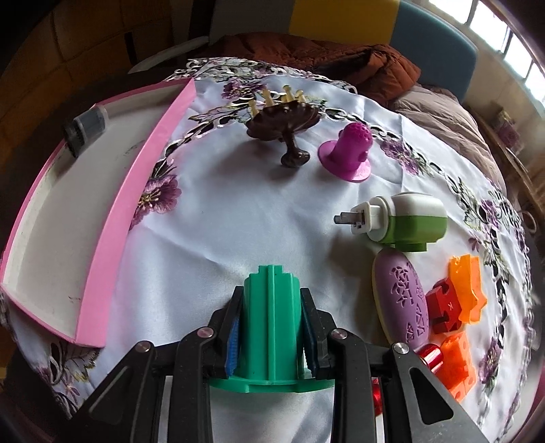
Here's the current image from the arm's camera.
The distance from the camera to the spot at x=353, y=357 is 6.2 cm.
